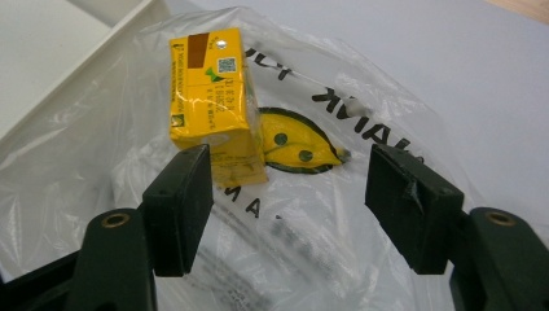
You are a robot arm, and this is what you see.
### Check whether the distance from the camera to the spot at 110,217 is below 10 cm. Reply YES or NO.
YES

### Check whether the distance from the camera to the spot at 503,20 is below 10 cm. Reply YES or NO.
NO

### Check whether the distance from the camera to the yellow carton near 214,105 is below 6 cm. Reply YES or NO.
NO

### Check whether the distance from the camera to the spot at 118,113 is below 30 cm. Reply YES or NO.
YES

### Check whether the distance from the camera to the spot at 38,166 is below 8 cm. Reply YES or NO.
NO

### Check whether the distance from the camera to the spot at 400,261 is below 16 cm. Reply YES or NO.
NO

